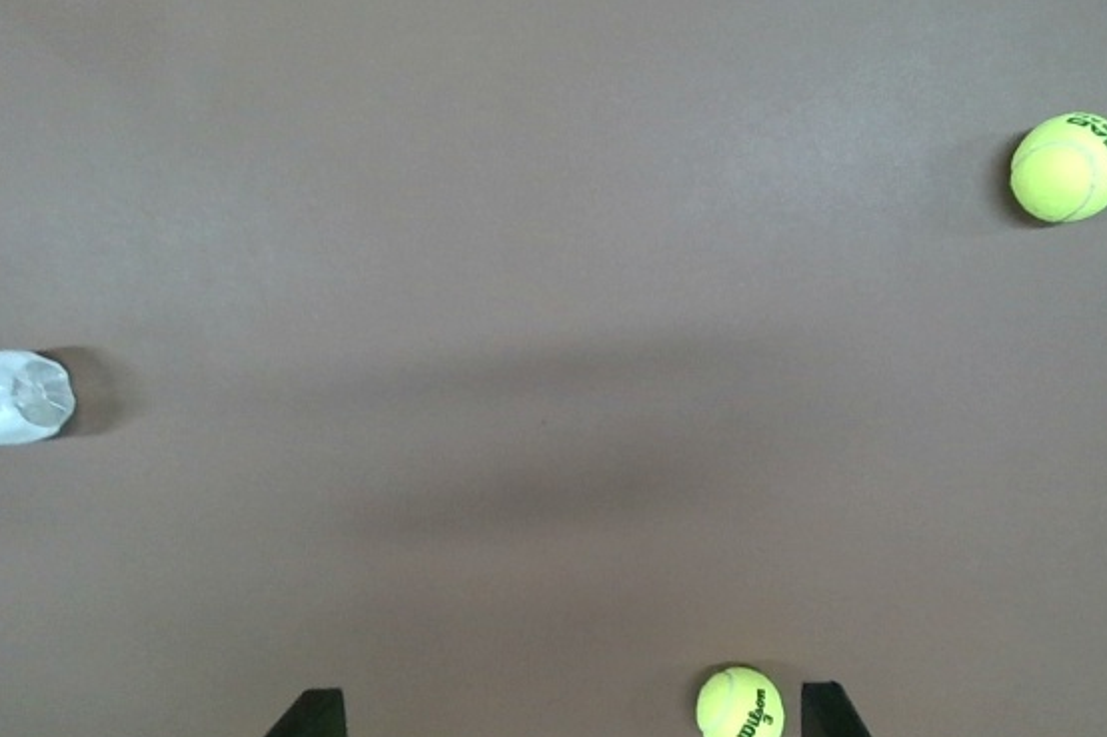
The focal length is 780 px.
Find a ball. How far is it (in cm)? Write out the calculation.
Pixel: (1072, 162)
Opposite edges: (1071, 114), (1071, 220)
Size in pixels = 220 − 114 = 106 px
Real size ≈ 6.5 cm
Distance from the camera = focal length × real size / size in pixels = 780 × 6.5 / 106 = 47.8 cm
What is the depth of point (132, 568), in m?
0.684
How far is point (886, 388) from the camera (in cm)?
57.1
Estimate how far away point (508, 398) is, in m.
0.608
